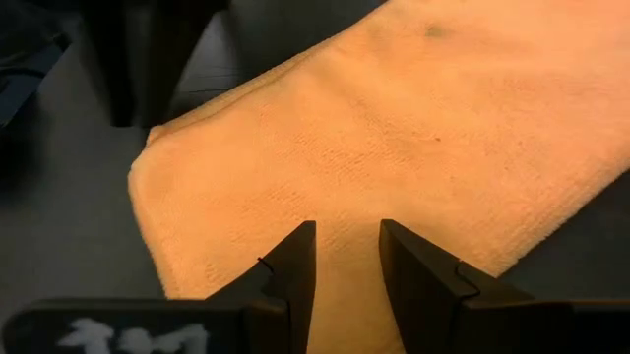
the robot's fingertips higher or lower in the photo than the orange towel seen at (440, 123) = lower
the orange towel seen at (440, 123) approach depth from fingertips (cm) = 4
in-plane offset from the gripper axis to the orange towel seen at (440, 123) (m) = right by 0.04 and up by 0.03
